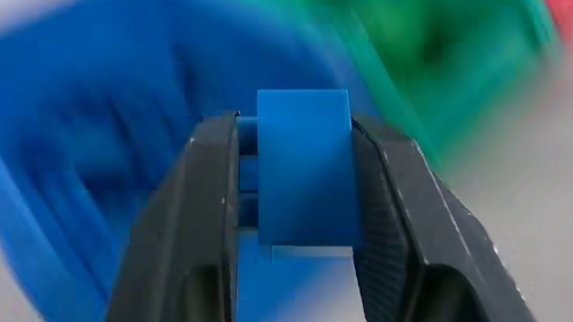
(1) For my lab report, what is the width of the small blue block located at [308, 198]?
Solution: 0.7 inches.
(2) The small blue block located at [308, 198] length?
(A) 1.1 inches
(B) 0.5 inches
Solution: (A)
